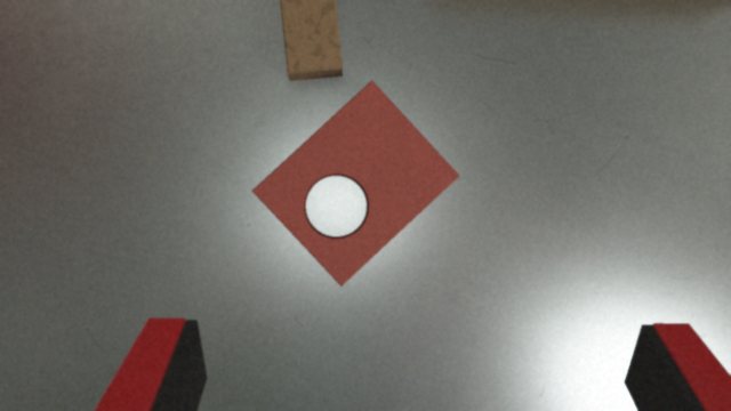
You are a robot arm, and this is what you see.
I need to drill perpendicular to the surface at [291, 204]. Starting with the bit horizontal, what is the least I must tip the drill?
90°
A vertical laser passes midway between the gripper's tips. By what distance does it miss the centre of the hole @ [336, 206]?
30 millimeters
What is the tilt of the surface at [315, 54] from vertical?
90°
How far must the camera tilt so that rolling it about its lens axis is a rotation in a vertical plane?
87°
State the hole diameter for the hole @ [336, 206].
26 millimeters
